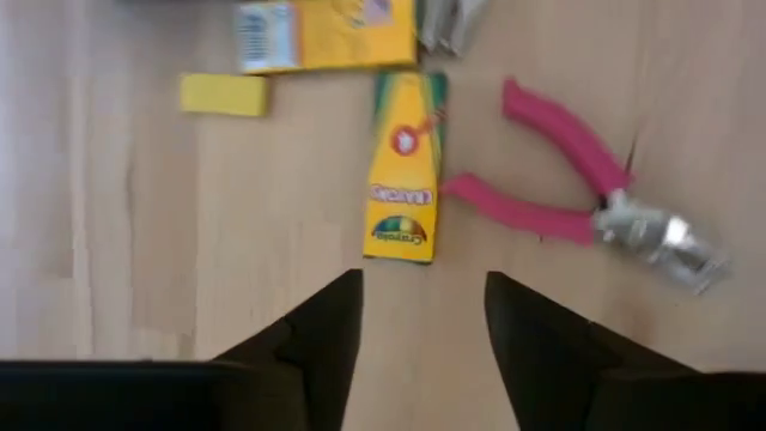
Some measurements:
Loading items starting from the right side of the image, is the yellow eraser block located at (228, 95) loaded before or after the yellow labelled pack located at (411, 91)? Answer: after
To give the yellow eraser block located at (228, 95) more sideways clearance from the yellow labelled pack, which way should the yellow eraser block located at (228, 95) be slid in the image, right or left? Answer: left
